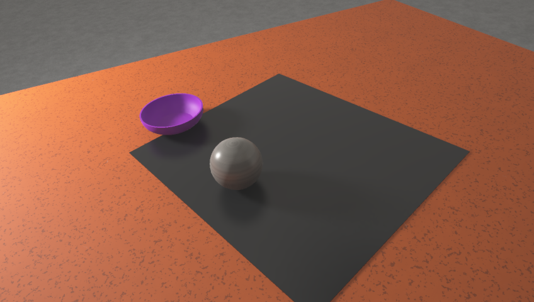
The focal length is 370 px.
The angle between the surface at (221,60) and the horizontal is 0 degrees.
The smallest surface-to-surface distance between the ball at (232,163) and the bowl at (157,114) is 4.0 inches.
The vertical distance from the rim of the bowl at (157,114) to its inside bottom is 1.0 inches.
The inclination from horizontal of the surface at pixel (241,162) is 51 degrees.
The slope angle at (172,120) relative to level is 0 degrees.
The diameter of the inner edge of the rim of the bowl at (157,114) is 3.8 inches.
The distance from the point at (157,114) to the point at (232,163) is 9.6 inches.
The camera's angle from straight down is 51 degrees.
